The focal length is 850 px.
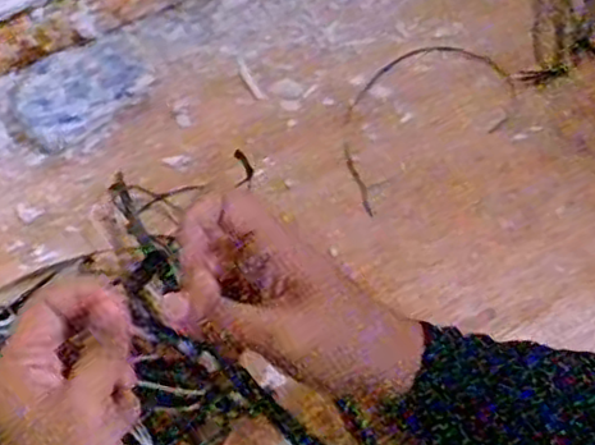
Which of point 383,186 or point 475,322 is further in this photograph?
point 383,186

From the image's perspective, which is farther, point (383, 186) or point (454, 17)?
point (454, 17)

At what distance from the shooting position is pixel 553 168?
0.571m

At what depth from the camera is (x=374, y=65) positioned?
2.073 feet

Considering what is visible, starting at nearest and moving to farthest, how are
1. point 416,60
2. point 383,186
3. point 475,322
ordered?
point 475,322 → point 383,186 → point 416,60

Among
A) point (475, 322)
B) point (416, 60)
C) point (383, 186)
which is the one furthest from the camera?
point (416, 60)

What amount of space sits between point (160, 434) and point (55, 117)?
24.1 cm

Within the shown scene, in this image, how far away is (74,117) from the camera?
0.571 m

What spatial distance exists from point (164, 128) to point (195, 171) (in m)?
0.048

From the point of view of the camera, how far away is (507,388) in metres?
0.437

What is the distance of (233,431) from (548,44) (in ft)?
1.245

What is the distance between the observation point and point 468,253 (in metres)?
0.535

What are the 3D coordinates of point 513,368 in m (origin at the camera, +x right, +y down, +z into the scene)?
(0.112, 0.076, 0.437)

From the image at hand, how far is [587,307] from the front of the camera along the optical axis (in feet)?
1.671

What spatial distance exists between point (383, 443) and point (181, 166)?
0.764 ft

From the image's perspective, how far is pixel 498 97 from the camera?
0.612 meters

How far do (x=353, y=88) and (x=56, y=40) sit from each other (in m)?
0.216

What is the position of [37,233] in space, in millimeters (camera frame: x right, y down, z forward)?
(-163, 7, 534)

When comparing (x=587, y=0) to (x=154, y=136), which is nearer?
(x=154, y=136)

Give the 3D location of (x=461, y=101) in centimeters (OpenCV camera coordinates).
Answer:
(11.8, -8.7, 61.0)

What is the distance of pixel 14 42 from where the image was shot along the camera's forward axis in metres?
0.598

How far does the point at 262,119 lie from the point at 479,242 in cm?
17.1

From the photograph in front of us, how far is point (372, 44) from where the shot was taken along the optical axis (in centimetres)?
64.8
